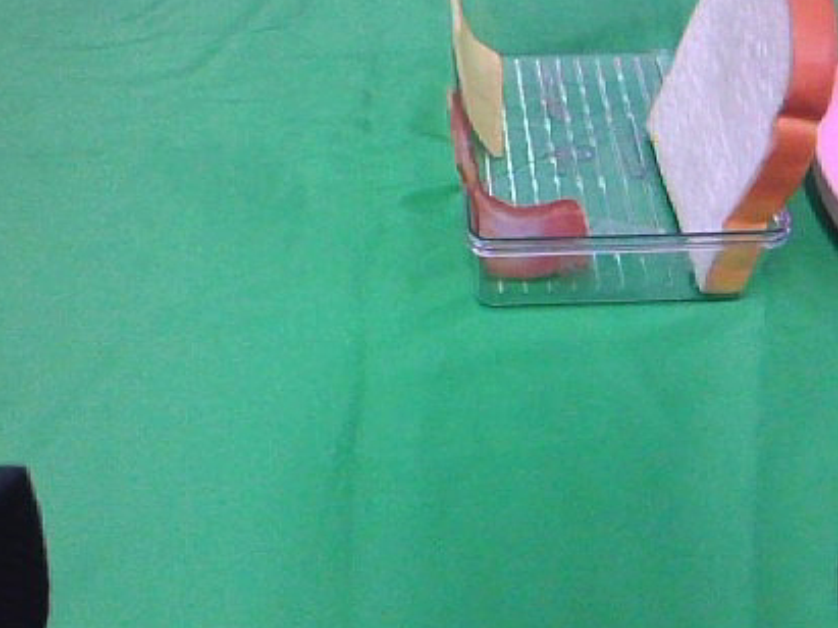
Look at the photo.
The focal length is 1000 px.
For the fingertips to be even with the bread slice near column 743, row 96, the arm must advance 29.9 cm.
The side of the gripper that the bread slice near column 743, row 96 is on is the right.
